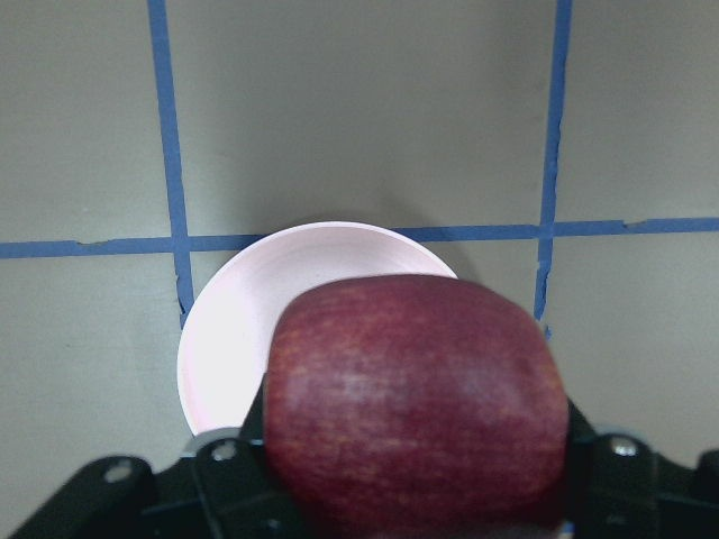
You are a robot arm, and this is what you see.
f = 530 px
**Which would the camera see as farther away: the spot at [398, 326] or the spot at [607, 243]? Answer in a sentence.**
That's the spot at [607, 243].

**The spot at [255, 257] is it farther from camera than the spot at [499, 337]? Yes or no?**
yes

**How far is the spot at [33, 428] from me, looking through this camera? Give it in cm. Tell me briefly.**
35.6 cm.

**Need depth of the spot at [269, 309] from the camera. Give it in cm. Tell me briefly.**
Somewhere near 34.5 cm.

**At what distance from the camera does the spot at [99, 136] appear? Give it in cm. Answer in a sentence.**
That's 31.6 cm.

